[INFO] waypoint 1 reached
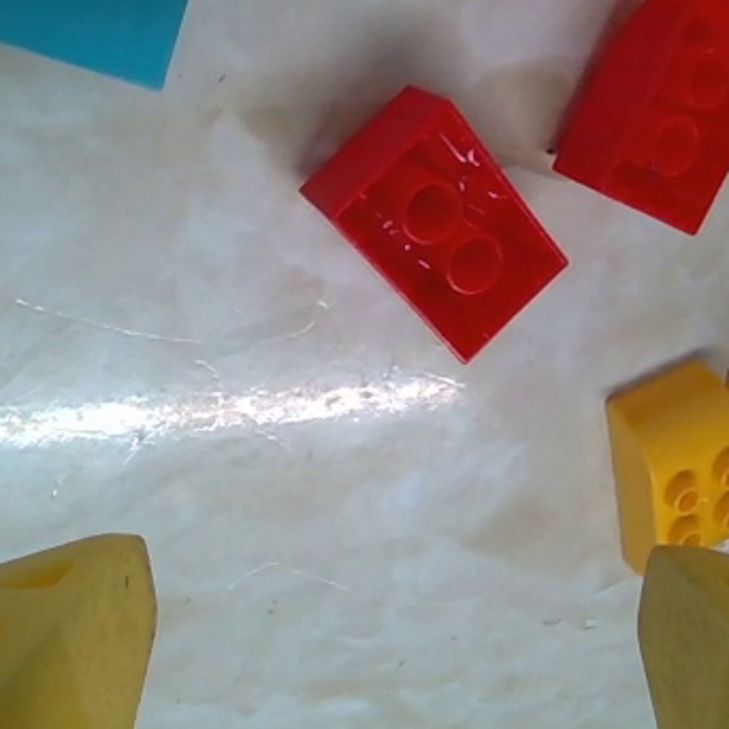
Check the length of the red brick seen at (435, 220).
Roughly 51 millimetres.

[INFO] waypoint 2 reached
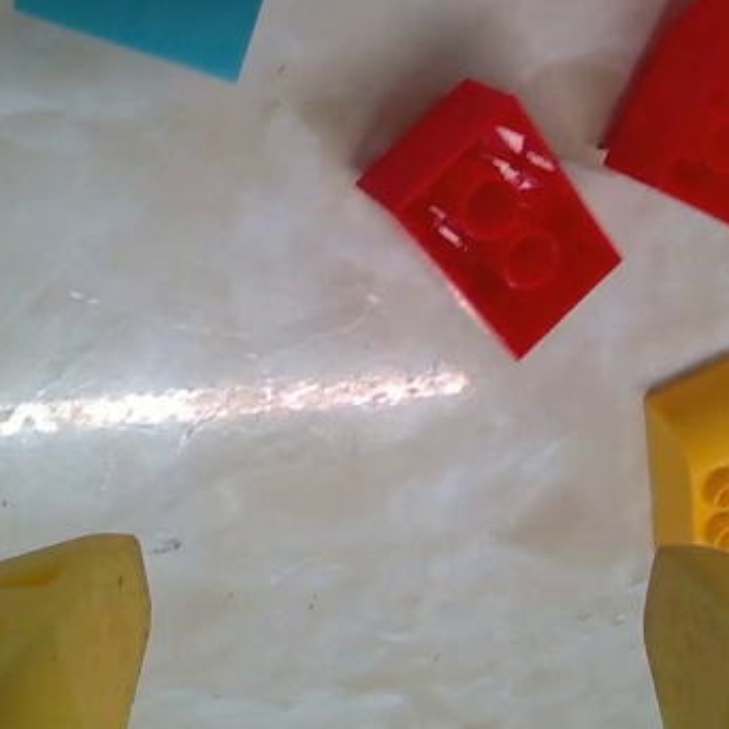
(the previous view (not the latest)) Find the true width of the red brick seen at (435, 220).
Just about 31 millimetres.

